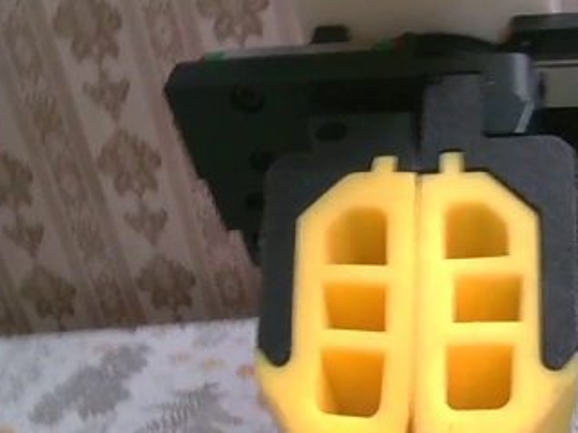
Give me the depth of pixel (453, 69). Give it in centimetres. 12.8
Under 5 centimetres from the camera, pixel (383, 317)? No.
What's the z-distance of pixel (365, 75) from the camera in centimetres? 13.2
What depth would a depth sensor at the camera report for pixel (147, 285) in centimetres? 79.9
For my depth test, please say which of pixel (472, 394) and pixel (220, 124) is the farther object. pixel (220, 124)
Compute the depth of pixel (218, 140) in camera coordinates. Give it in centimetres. 14.8
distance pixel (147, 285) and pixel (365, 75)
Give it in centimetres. 69.5
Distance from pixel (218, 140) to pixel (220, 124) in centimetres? 0.4
